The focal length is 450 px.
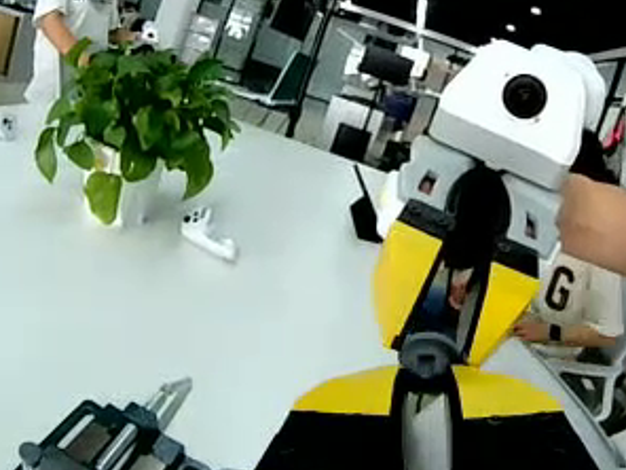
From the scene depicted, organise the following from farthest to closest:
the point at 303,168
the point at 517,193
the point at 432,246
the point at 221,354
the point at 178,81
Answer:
the point at 303,168 > the point at 178,81 > the point at 221,354 > the point at 517,193 > the point at 432,246

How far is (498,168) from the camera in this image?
22.1 centimetres

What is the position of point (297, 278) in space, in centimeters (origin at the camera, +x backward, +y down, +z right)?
(-71.1, 6.9, -2.6)

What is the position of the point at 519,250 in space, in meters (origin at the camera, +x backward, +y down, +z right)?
(-0.175, 0.008, 0.087)

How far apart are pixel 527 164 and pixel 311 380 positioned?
370 mm

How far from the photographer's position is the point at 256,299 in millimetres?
620

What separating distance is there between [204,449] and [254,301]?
0.27m

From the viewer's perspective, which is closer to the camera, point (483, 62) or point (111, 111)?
point (483, 62)

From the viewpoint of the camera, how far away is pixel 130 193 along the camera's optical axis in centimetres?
64.9

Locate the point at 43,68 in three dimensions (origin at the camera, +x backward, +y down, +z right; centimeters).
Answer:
(-118.3, -48.2, -91.5)

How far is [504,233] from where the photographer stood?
0.18 meters

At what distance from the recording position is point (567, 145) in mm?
196

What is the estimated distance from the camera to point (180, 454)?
32.3cm

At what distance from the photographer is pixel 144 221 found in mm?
715

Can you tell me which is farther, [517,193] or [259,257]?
[259,257]

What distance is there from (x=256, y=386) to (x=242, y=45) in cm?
493.0

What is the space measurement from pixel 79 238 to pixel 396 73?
3.56 meters

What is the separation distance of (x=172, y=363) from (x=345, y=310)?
0.956 ft

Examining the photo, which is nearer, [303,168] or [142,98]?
[142,98]

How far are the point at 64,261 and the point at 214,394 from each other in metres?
0.28

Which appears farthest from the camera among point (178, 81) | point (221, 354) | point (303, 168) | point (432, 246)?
point (303, 168)

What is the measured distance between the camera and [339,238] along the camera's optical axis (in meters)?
0.92

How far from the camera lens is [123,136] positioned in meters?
0.59
